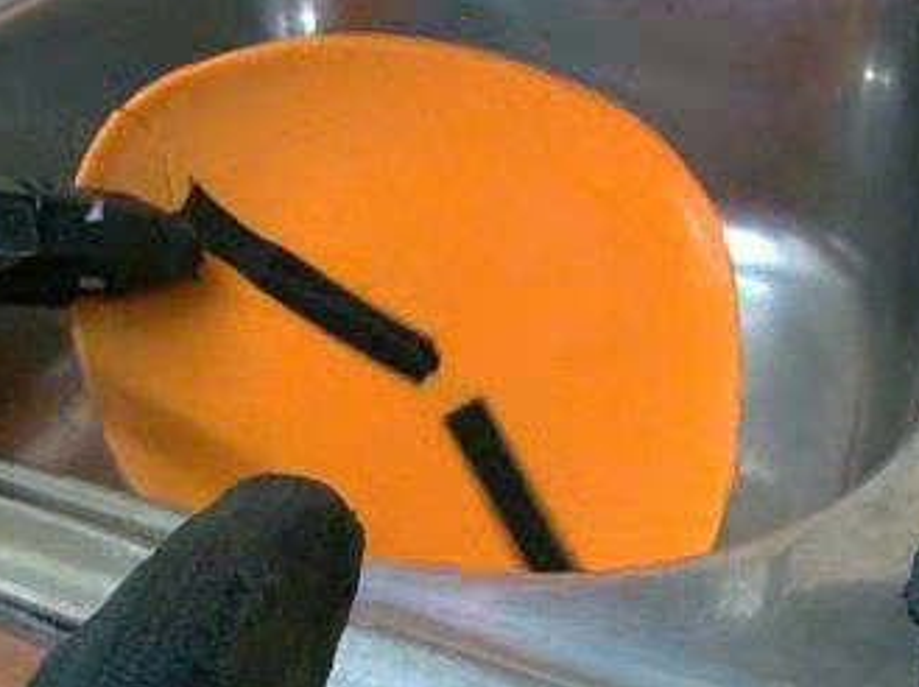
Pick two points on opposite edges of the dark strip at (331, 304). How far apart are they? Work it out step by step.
True span ≈ 8.8 cm
Opposite edges: (185, 207), (433, 373)
Span in pixels = √((433 − 185)² + (373 − 207)²) = 298 px
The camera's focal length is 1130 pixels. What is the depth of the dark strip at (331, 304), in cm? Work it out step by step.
Depth = focal length × true span ÷ span in pixels = 1130 × 8.8 ÷ 298 = 33.4 cm
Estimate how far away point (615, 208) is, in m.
0.342
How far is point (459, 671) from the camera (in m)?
0.171
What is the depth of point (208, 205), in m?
0.335
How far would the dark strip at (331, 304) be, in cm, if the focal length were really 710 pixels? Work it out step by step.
Depth = focal length × true span ÷ span in pixels = 710 × 8.8 ÷ 298 = 21.0 cm
